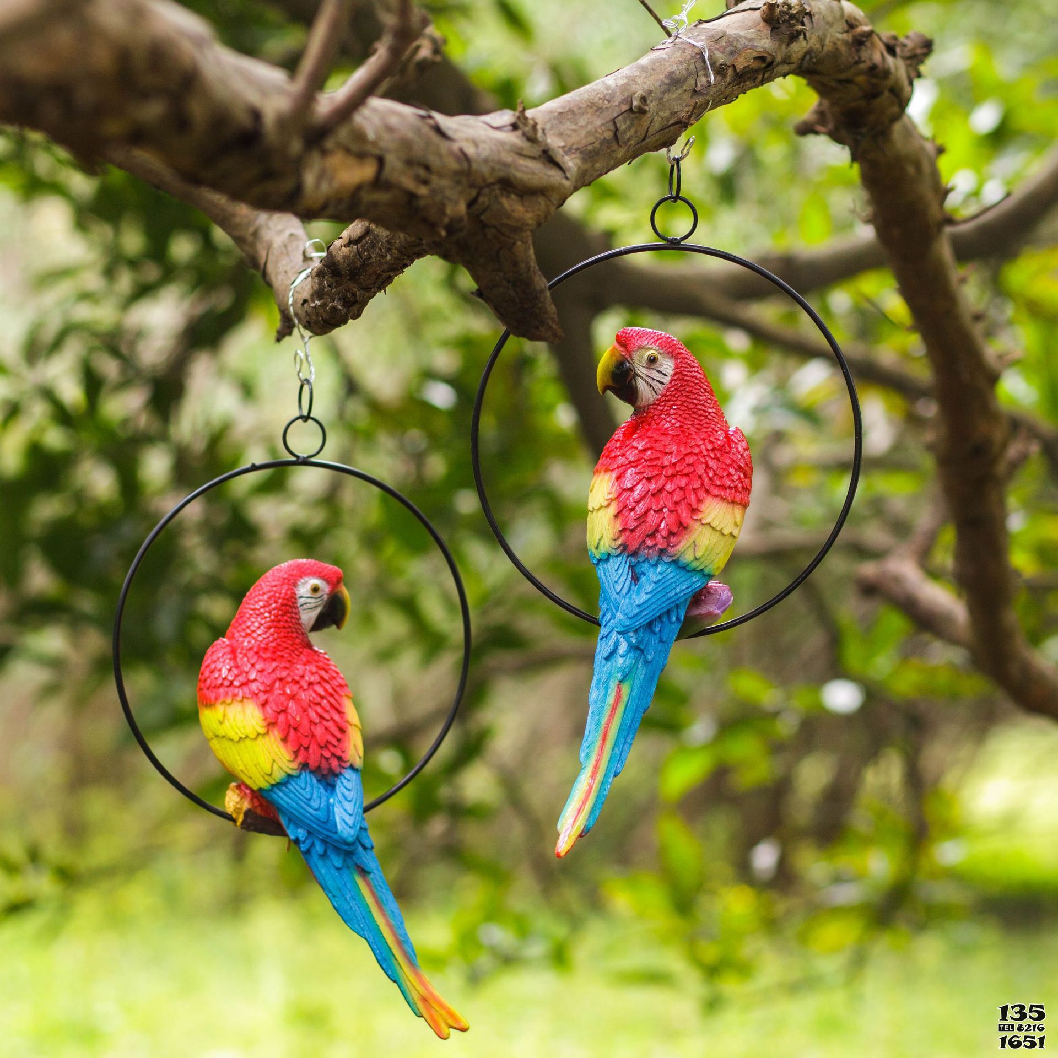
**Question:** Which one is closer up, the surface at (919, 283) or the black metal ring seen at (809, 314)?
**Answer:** the black metal ring seen at (809, 314)

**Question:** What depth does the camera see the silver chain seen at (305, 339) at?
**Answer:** ~33.1 inches

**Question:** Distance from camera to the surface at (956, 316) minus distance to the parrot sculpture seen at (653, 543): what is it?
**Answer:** ~10.5 inches

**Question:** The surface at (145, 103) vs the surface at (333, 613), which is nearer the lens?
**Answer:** the surface at (145, 103)

